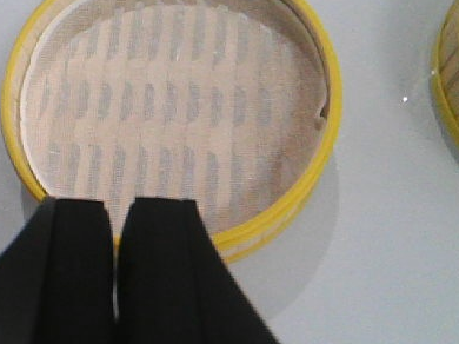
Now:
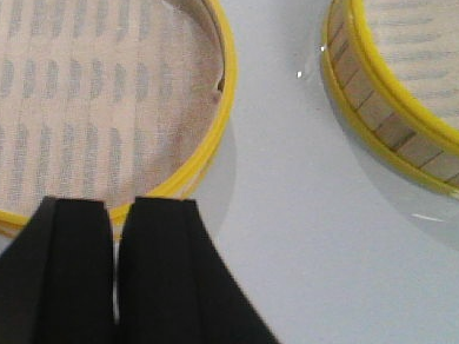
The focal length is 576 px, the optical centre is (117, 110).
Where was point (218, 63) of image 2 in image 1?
[320, 87]
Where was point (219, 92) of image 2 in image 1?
[322, 118]
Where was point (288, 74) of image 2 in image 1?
[396, 101]
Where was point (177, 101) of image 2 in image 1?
[276, 127]
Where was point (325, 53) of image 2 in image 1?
[436, 79]
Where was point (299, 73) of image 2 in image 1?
[406, 99]
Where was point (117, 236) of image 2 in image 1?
hidden
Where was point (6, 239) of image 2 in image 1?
hidden
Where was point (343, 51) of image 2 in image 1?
[457, 78]
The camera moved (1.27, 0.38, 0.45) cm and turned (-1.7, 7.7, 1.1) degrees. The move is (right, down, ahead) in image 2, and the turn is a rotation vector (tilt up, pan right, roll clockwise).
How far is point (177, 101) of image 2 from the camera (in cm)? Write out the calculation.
Match in image 1: (276, 127)
Lens distortion: small
Without the rotation = (276, 127) rotated by (1.7, -7.7, -1.1) degrees = (195, 107)
Parallax in x = 195 − 177 = 18 px
Pixels from centre = 195 − 117 = 78 px
Depth = (focal length × move right − pixels from centre × move ahead) / parallax = (576 × 1.27 − 78 × 0.45) / 18 = (731.52 − 35.1) / 18 = 696.42 / 18 = 38.7 cm
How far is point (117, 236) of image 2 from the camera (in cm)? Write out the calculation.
Match in image 1: hidden, so can't triangulate
Depth ≈ 35.6 cm
